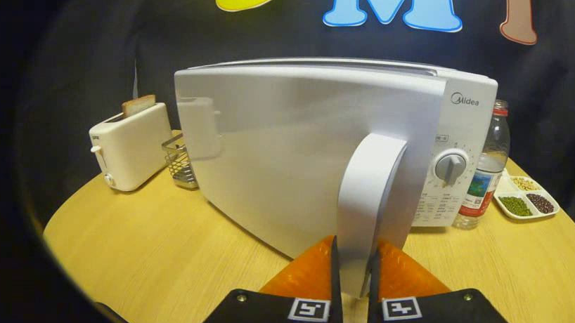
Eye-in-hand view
The distance from the camera to pixel (x=306, y=266) comes out to 0.105 m.
The distance from the camera to the microwave at pixel (x=462, y=125) comes out to 0.177 m.
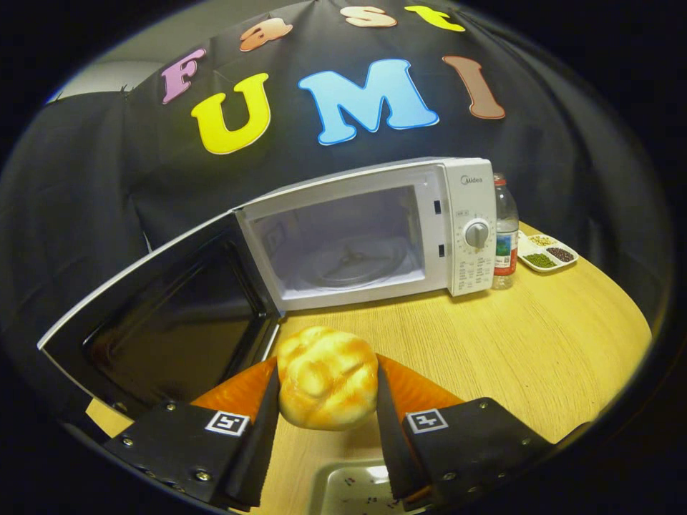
The distance from the camera to the golden bread roll at pixel (x=327, y=377) comes out to 0.102 m.
The distance from the camera to pixel (x=186, y=277) comes out to 0.203 m.
